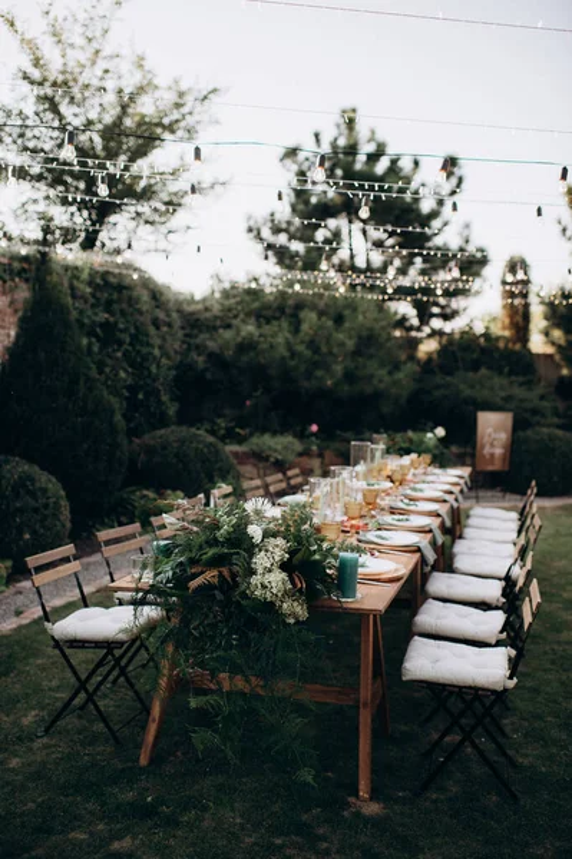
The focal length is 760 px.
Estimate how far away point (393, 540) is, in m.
4.156
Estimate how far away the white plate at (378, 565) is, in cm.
358.1
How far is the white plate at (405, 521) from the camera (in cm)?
469.9
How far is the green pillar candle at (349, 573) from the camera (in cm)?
313.5
